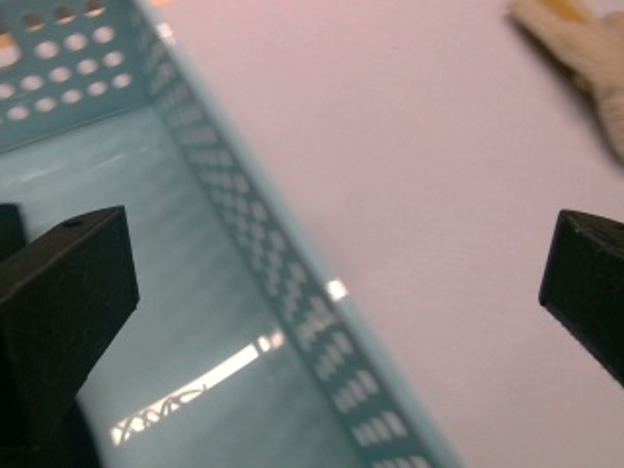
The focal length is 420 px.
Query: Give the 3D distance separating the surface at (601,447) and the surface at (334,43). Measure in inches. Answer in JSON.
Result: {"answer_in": 12.0}
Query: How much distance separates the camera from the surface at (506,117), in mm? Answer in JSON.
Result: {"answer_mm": 307}
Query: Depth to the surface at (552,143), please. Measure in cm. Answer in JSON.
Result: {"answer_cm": 29.9}
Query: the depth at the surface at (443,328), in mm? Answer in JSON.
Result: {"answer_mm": 223}
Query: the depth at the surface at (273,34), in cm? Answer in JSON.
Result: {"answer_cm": 32.7}
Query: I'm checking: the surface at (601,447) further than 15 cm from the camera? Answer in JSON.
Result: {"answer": true}
